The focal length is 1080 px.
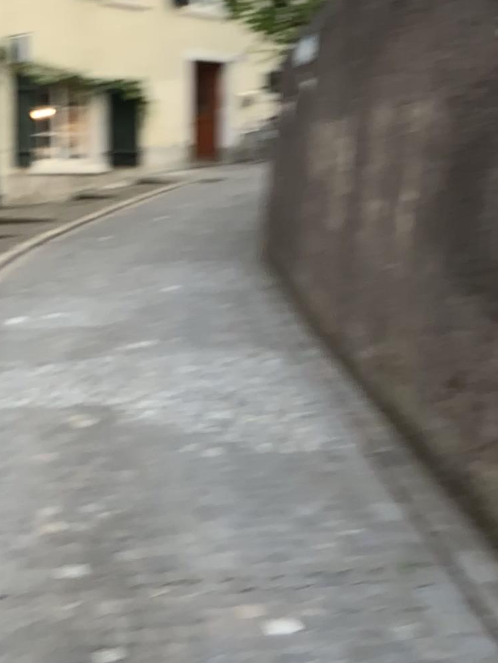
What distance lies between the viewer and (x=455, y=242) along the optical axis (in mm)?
4298

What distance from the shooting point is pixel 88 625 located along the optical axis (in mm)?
3291

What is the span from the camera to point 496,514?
367 cm

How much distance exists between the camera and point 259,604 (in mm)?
3450

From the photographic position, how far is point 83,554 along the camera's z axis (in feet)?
12.5

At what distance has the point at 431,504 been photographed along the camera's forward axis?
4.22 metres

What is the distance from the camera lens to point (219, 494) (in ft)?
14.5
